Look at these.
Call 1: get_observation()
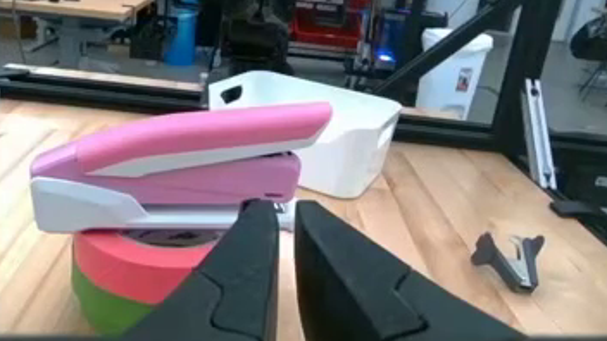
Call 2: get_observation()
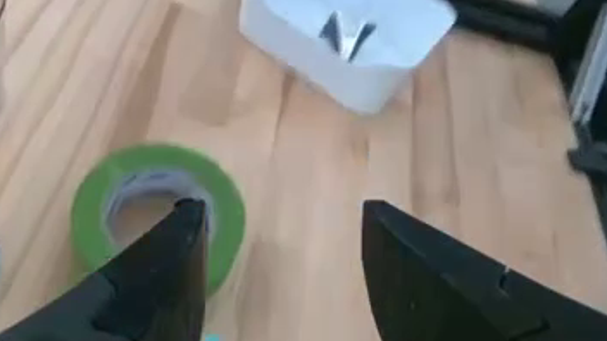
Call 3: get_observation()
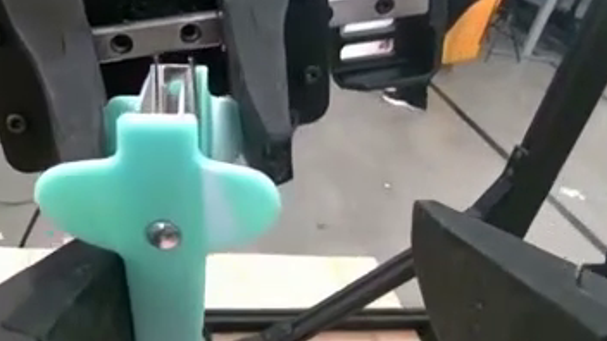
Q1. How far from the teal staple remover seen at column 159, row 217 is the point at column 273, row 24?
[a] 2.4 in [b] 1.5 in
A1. a

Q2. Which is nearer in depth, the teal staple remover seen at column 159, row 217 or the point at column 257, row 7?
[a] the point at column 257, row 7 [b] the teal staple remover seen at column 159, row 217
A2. b

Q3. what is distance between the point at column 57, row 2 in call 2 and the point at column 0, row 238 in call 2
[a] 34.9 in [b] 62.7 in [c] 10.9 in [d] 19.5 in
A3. c

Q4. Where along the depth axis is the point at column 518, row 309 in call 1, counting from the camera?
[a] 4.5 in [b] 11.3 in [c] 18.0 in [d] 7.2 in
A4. c

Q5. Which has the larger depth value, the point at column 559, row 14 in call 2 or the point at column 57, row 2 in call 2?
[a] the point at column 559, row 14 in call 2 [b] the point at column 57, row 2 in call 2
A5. a

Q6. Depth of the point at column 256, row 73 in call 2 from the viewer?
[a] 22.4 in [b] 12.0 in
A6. a

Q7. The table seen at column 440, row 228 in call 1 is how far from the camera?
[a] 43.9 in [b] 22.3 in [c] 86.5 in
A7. b

